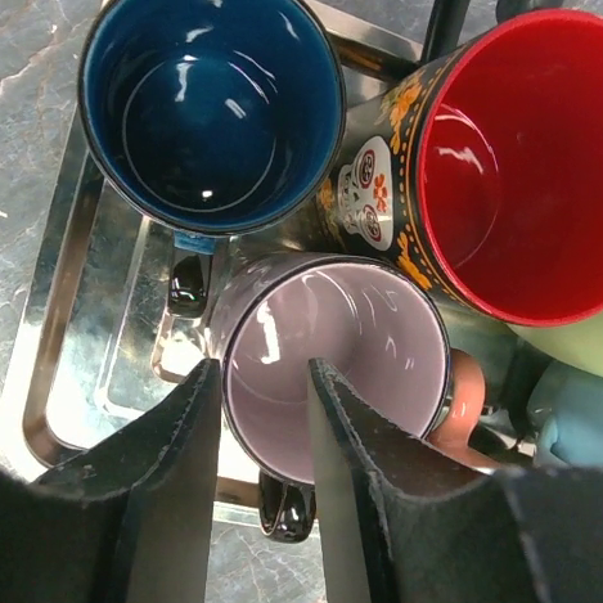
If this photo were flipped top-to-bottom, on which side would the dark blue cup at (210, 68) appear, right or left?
left
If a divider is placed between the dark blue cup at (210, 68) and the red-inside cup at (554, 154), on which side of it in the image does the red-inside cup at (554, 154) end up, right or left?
right
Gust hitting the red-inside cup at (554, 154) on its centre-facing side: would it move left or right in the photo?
right
